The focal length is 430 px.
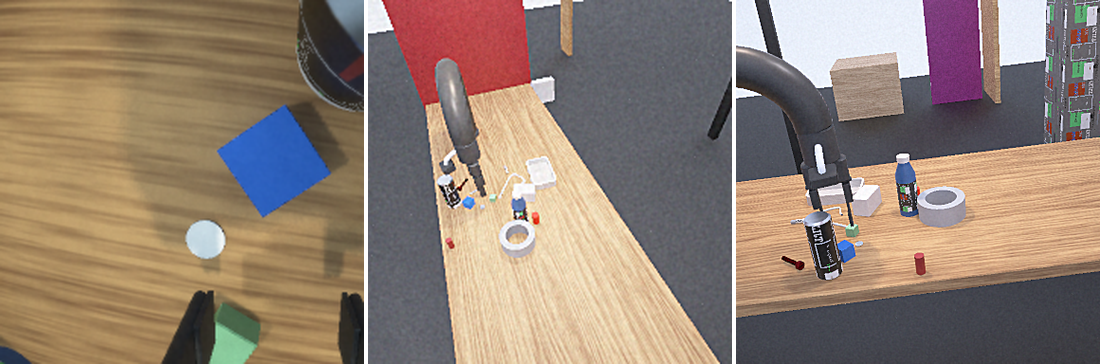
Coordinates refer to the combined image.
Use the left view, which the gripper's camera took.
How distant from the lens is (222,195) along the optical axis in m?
0.195

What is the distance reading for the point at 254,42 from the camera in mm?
181

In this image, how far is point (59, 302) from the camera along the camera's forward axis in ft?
0.748

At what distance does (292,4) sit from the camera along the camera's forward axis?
6.85 inches

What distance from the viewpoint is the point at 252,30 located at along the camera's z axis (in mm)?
180
